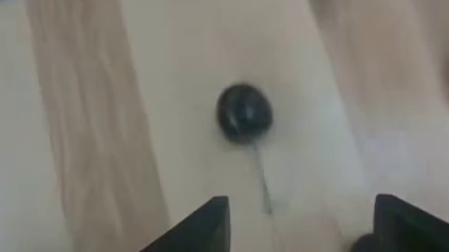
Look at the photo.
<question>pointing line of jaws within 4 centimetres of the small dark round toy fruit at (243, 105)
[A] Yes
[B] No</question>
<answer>A</answer>
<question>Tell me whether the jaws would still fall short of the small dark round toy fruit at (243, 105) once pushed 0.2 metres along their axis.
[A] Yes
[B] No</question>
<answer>B</answer>
